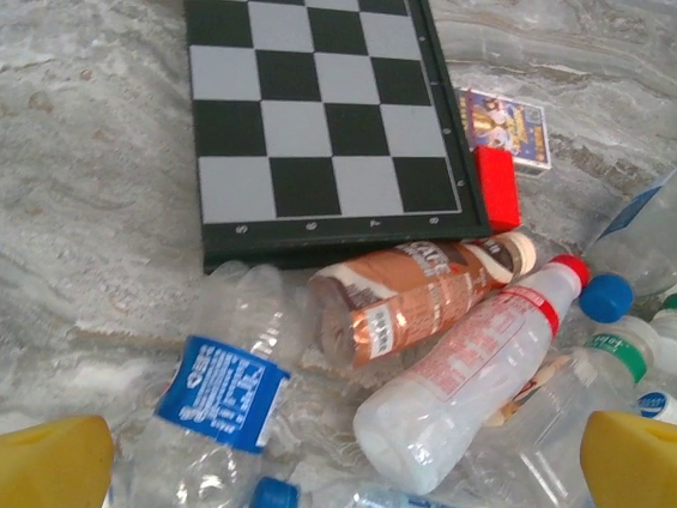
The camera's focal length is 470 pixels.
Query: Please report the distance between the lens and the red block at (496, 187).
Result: About 33.4 centimeters from the camera.
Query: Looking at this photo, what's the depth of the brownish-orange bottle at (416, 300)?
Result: Somewhere near 25.3 centimeters.
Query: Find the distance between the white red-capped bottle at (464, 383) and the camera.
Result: It's about 24.6 centimeters away.
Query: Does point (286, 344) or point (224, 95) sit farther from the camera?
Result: Point (224, 95) is farther.
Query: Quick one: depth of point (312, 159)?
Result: It's 28.7 centimeters away.
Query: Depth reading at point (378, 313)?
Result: Looks like 24.0 centimeters.
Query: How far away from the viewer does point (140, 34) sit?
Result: 33.1 centimeters or so.
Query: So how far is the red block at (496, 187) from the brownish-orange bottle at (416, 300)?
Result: My estimate is 12.9 centimeters.
